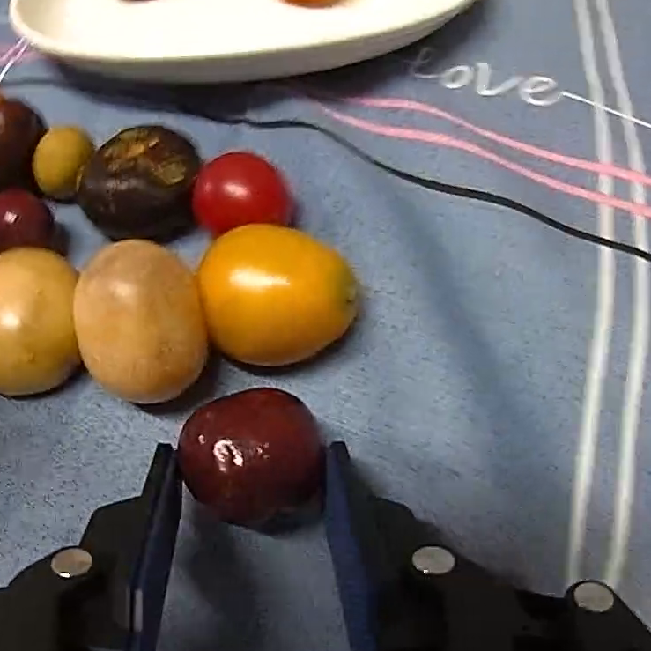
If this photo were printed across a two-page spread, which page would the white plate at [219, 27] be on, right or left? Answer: Left
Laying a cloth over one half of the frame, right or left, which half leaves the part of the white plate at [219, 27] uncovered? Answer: Right
